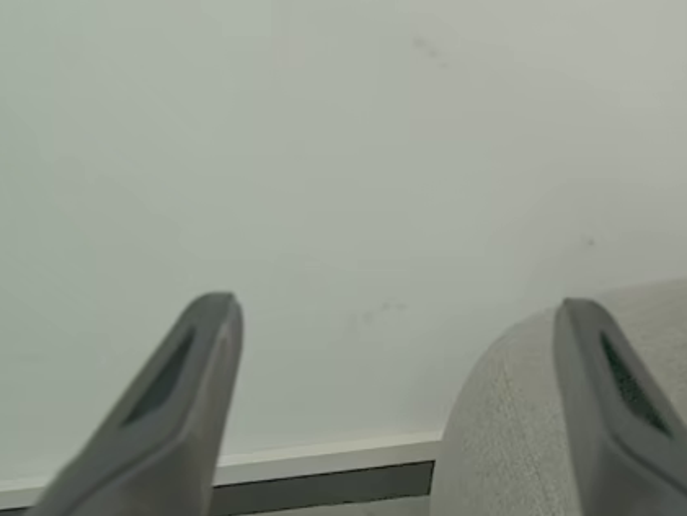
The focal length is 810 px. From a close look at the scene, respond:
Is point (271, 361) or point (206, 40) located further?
point (271, 361)

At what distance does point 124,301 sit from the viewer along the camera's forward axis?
68.8 centimetres

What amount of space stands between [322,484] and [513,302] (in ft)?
0.859

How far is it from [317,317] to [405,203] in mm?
130

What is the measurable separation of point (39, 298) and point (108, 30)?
0.235 metres

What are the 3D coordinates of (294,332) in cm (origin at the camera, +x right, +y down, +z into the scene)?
(-4.4, 6.6, 70.6)

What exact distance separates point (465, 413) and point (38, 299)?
1.342 ft

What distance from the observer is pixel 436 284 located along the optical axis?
0.689 meters

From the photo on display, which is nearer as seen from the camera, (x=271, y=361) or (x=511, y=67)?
(x=511, y=67)

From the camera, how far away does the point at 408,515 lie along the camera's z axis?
768 millimetres

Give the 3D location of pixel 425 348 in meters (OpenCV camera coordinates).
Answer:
(0.073, 0.082, 0.717)

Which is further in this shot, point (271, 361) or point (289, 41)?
point (271, 361)

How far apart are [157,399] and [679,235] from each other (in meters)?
0.660

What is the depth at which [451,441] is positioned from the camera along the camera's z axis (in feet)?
1.468

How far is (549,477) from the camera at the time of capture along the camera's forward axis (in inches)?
13.18

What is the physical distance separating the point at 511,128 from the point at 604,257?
0.149 metres

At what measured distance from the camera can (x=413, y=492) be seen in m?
0.779

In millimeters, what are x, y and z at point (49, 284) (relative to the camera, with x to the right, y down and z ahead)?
(-244, 23, 679)

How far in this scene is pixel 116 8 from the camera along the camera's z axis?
584 mm

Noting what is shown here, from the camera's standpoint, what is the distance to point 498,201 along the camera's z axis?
2.147ft

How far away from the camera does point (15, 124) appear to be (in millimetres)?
619
